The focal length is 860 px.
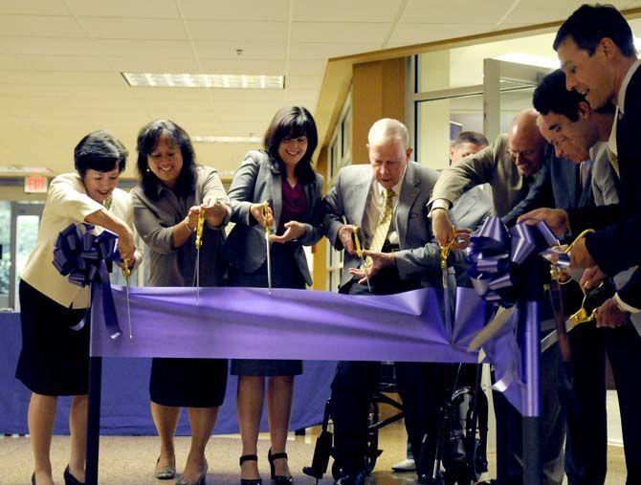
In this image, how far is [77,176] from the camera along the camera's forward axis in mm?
2879

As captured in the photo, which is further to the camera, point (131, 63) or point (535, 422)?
point (131, 63)

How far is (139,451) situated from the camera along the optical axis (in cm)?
418

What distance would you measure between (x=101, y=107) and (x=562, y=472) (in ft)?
23.9

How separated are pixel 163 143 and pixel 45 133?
7.85 m

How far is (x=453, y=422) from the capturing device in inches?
118

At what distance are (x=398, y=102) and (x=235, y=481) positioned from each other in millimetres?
3905

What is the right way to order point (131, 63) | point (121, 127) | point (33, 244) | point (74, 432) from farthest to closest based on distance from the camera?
point (33, 244), point (121, 127), point (131, 63), point (74, 432)

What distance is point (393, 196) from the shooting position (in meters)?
3.10

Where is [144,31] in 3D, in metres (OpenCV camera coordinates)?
(-1.24, -1.50, 6.09)

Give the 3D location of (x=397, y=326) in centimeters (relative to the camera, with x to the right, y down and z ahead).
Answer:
(21, 23, 231)

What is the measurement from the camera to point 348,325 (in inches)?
90.6

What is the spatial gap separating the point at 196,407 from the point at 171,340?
90 centimetres

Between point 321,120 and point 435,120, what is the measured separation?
9.05 ft

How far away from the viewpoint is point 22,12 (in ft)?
18.7

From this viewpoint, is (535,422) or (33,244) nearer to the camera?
(535,422)

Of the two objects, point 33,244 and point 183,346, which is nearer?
point 183,346

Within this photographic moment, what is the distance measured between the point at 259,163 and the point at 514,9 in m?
2.82

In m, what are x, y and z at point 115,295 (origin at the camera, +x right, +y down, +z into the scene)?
(-0.55, 0.14, 2.30)

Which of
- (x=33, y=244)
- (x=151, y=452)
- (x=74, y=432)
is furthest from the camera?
(x=33, y=244)

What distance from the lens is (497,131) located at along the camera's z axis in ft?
16.0

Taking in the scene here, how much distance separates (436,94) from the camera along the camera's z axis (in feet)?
21.4

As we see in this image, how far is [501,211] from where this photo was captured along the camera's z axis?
2777mm
